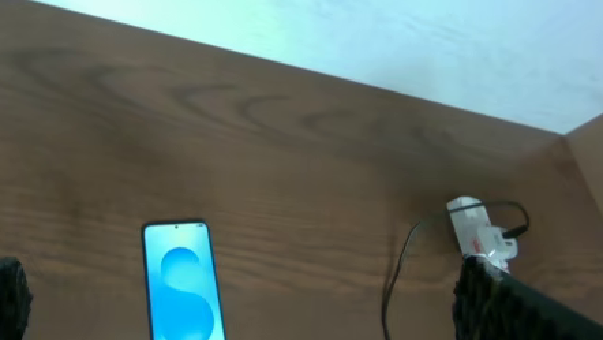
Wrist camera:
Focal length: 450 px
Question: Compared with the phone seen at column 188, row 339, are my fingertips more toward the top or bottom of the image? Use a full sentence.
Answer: The fingertips are nearer the top of the image than the phone seen at column 188, row 339.

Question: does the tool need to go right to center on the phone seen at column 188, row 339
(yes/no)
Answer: no

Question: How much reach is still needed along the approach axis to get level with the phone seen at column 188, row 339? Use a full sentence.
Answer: The approach depth from the fingertips to the phone seen at column 188, row 339 is about 9.1 inches.

